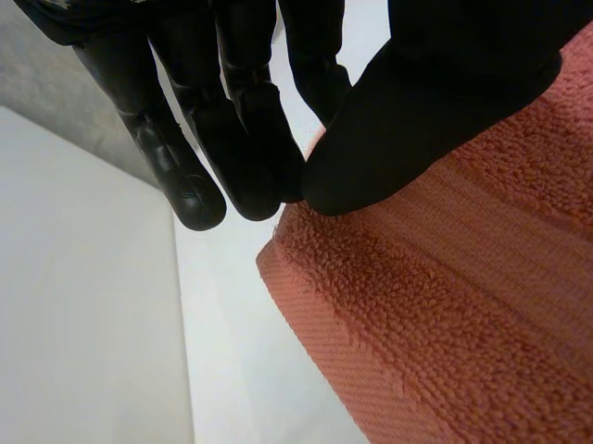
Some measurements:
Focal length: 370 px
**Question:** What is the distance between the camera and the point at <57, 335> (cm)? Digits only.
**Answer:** 28.9

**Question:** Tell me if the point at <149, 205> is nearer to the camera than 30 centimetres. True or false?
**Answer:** False.

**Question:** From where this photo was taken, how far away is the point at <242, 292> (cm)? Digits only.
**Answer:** 32.3

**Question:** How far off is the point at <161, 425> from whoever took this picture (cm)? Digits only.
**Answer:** 28.0

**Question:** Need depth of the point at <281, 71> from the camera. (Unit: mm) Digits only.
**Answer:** 511

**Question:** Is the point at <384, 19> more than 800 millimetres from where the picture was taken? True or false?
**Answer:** False.

